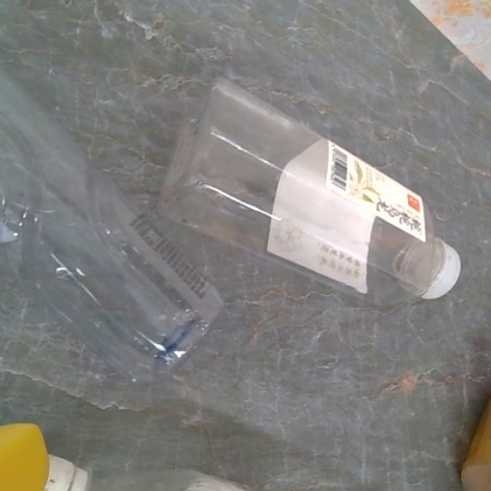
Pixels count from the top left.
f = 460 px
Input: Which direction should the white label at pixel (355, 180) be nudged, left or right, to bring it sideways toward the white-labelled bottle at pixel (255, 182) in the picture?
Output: left
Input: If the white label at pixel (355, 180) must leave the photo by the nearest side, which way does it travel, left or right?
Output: right
